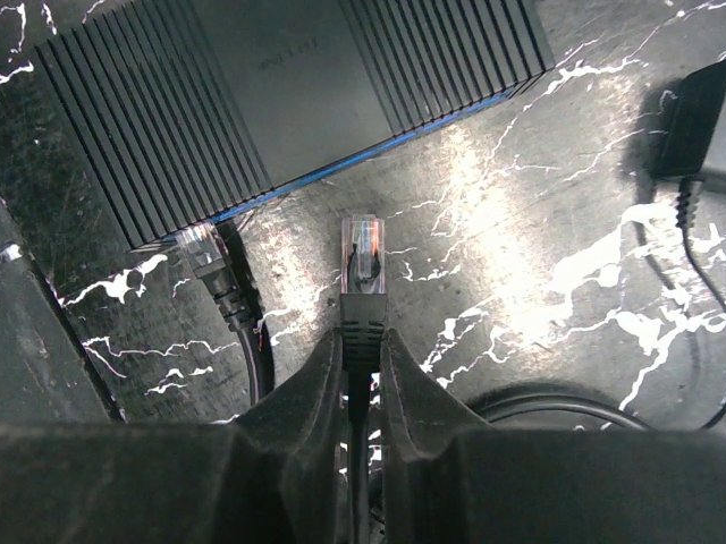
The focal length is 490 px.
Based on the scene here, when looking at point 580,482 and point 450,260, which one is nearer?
point 580,482

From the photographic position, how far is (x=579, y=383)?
0.587ft

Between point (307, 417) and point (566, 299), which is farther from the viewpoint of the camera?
point (566, 299)

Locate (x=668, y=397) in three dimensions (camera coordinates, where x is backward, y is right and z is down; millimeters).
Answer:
(-179, 113, 46)

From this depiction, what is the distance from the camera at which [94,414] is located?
0.621ft

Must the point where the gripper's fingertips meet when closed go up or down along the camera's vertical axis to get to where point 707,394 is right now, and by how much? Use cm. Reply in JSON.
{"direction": "down", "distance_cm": 2.6}

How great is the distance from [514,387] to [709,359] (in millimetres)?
72

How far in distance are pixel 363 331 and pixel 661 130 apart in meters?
0.124

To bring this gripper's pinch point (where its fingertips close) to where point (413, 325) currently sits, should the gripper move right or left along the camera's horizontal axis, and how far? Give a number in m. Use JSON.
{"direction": "right", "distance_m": 0.024}

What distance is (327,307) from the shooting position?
178 mm

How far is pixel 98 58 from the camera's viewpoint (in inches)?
5.68

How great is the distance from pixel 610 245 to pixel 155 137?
0.505 ft

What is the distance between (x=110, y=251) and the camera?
178 mm

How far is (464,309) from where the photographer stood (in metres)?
0.177

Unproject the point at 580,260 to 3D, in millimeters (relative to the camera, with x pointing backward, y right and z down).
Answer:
(-173, 77, -4)

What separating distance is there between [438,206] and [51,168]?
0.138 metres

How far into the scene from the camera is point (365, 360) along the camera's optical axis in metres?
0.130

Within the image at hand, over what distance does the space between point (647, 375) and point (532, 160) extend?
9.0cm

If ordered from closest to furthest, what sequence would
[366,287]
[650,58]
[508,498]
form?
1. [508,498]
2. [366,287]
3. [650,58]

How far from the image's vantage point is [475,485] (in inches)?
1.22

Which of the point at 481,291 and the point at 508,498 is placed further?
the point at 481,291

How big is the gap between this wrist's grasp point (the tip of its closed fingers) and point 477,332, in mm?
55

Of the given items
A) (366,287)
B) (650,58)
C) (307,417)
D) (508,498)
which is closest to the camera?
(508,498)

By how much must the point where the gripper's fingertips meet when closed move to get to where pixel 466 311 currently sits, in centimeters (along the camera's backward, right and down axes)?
(-2.7, 4.4, -0.5)

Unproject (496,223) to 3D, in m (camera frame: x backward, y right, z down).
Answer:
(-0.172, 0.047, -0.017)

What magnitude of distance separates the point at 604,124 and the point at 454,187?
0.055 m

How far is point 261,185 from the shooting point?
0.147m
